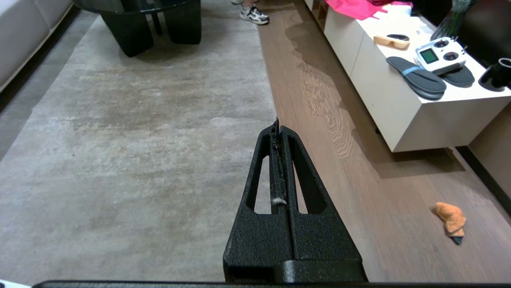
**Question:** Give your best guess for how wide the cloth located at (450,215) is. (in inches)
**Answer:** Somewhere near 3.2 in.

